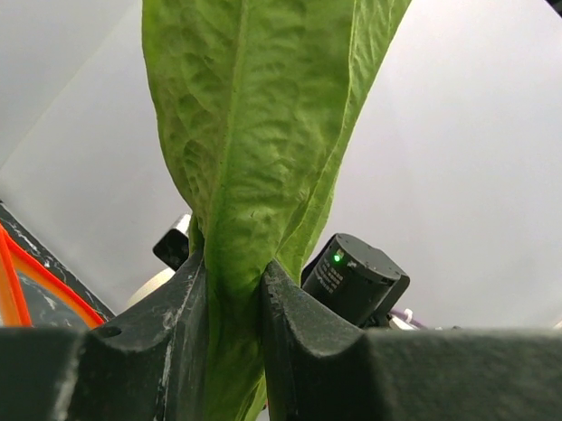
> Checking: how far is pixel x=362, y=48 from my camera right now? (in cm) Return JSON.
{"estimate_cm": 10.9}
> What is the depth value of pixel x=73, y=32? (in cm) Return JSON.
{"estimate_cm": 69.1}
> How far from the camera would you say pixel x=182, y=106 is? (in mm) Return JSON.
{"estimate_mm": 107}
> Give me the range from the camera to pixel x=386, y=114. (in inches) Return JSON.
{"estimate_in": 29.5}
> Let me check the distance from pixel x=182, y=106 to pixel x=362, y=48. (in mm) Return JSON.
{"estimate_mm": 52}
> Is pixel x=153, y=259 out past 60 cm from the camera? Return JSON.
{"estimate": true}
